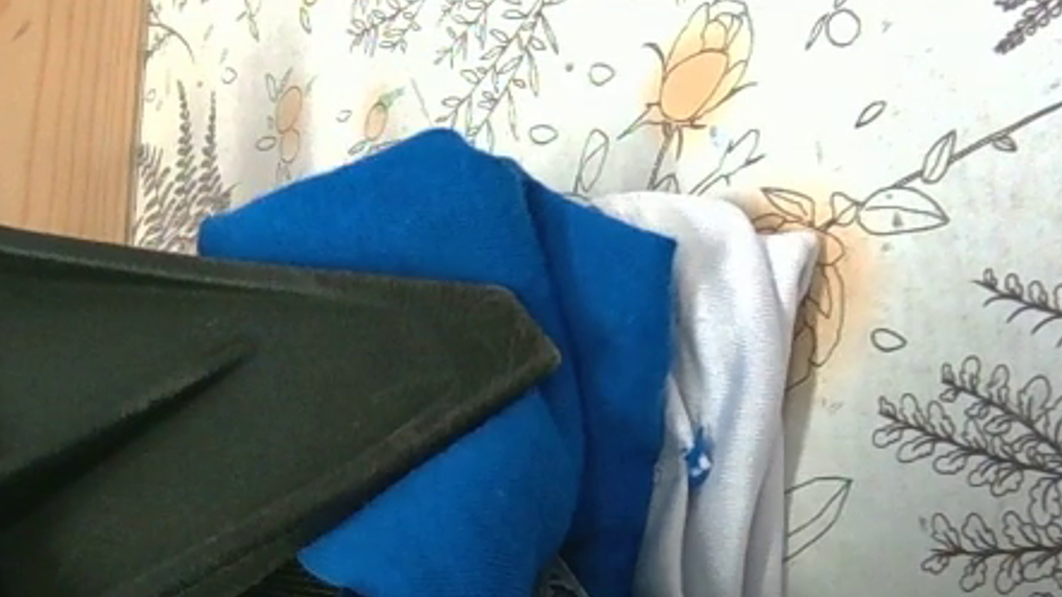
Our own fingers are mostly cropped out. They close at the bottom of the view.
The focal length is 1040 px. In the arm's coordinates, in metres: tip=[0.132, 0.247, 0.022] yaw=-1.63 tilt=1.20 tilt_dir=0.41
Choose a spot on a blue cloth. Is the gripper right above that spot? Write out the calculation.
Blue cloth: pixel (533, 492)
Going straight down, the gripper lands at: (595, 571)
Error right in the image ≈ 0.026 m (measured in the arm's xy plane; from this camera angle, the point appears left of the landing spot)
Error up in the image ≈ 0.010 m
Image right, in the arm's axes = (cos(yaw), sin(yaw)) = (cos(-1.63), sin(-1.63)) = (-0.059, -0.998)
Image up, in the arm's axes = (-sin(yaw), cos(yaw)) = (0.998, -0.059)
Move = error right · image right + error up · image up = 0.026 · (-0.059, -0.998) + 0.010 · (0.998, -0.059) = (0.008, -0.027) m
Target = tip + move = (0.132, 0.247) + (0.008, -0.027) = (0.140, 0.220) m
Distance to move = √(0.008² + (-0.027)²) = 0.028 m
Lined up (within 0.02 m)? 0.028 ≥ 0.02, so no
